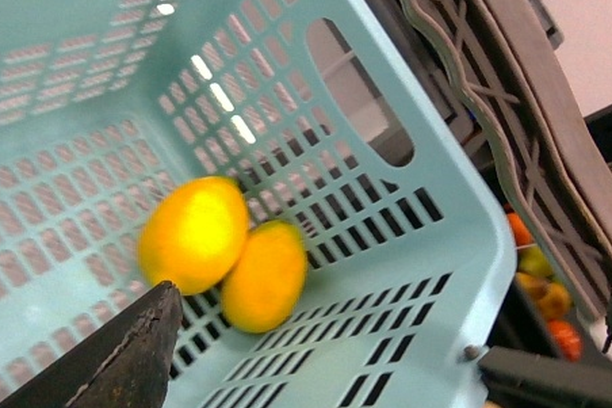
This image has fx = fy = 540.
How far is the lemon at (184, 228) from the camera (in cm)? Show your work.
Physical size ≈ 6.3 cm
Opposite edges: (154, 213), (238, 255)
Apparent size = √((238 − 154)² + (255 − 213)²) = 94 px
Distance = focal length × physical size ÷ apparent size = 540 × 6.3 ÷ 94 = 36.2 cm
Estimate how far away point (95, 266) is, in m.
0.350
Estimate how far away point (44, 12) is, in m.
0.267
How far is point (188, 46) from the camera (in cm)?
37.0
